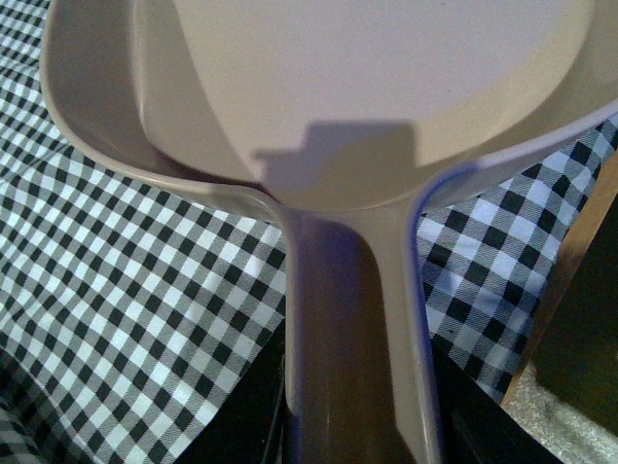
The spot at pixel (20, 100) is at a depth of 386mm.
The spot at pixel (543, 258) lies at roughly 207mm from the camera.
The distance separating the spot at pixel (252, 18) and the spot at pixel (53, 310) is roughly 234mm.
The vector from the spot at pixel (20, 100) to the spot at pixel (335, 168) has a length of 375mm.
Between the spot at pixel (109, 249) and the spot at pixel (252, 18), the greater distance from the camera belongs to the spot at pixel (109, 249).
